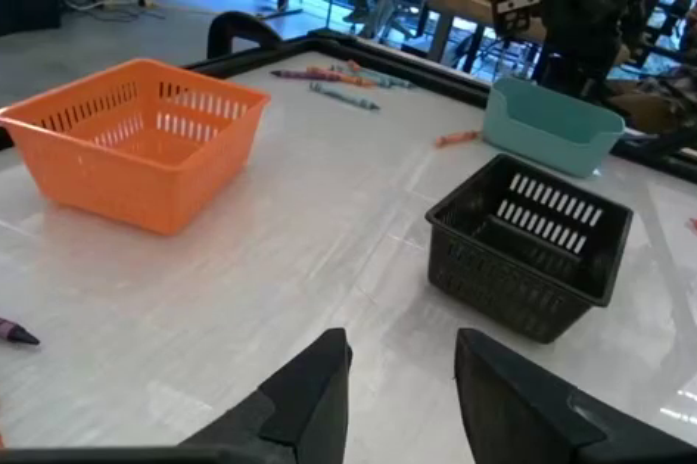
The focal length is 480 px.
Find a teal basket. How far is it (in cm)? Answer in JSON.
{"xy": [538, 109], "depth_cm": 59.1}
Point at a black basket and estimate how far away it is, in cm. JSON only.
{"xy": [528, 234], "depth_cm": 39.7}
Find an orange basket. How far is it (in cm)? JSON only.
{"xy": [133, 139], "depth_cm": 38.7}
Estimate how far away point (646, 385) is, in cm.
29.1
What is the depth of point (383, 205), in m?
0.401
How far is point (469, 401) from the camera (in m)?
0.094
